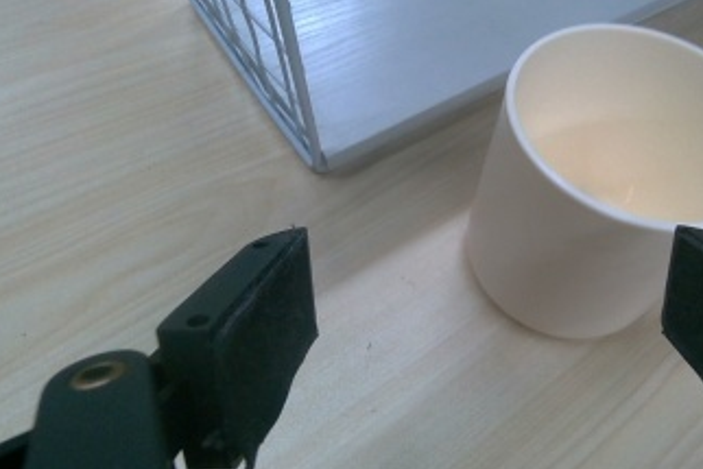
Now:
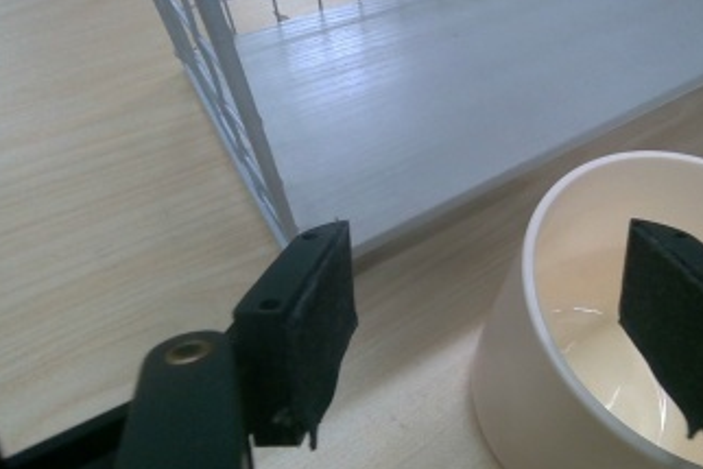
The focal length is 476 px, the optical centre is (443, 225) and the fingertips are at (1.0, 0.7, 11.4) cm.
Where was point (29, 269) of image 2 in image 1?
[73, 172]
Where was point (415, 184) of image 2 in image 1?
[409, 90]
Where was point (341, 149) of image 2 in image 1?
[342, 64]
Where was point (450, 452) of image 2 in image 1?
[452, 300]
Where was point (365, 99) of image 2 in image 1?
[361, 22]
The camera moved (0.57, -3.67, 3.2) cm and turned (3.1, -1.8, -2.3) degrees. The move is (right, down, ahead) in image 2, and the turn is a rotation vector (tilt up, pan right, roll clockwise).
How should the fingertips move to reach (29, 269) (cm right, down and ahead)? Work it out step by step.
Same point in image 1: (73, 172)
Lens distortion: small
Without the rotation = (73, 172) rotated by (-3.1, 1.8, 2.3) degrees = (100, 185)
Parallax in y = 185 − 269 = -84 px
Pixels from centre = 185 − 225 = -40 px
Depth = (focal length × move down − pixels from centre × move ahead) / parallax = (476 × (-3.67) − (-40) × 3.2) / (-84) = (-1746.92 − (-128)) / (-84) = -1618.92 / (-84) = 19.3 cm
Right of the camera ≈ -17.0 cm
Down from the camera ≈ 1.8 cm
Offset = (right, down, depth) − fingertips = (-17.0, 1.8, 19.3) − (1.0, 0.7, 11.4) = (-18.0, 1.1, 7.9) cm
Between the fingers? no
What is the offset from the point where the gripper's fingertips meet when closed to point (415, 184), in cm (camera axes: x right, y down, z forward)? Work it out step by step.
Same point in image 1: (409, 90)
Lens distortion: small
Without the rotation = (409, 90) rotated by (-3.1, 1.8, 2.3) degrees = (429, 117)
Parallax in y = 117 − 184 = -67 px
Pixels from centre = 117 − 225 = -108 px
Depth = (focal length × move down − pixels from centre × move ahead) / parallax = (476 × (-3.67) − (-108) × 3.2) / (-67) = (-1746.92 − (-345.6)) / (-67) = -1401.32 / (-67) = 20.9 cm
Right of the camera = (x − centre x) × depth / focal length = (415 − 443) × 20.9 / 476 = -1.2 cm
Down from the camera = (y − centre y) × depth / focal length = (184 − 225) × 20.9 / 476 = -1.8 cm
Offset = (right, down, depth) − fingertips = (-1.2, -1.8, 20.9) − (1.0, 0.7, 11.4) = (-2.2, -2.5, 9.5) cm
Between the fingers? no
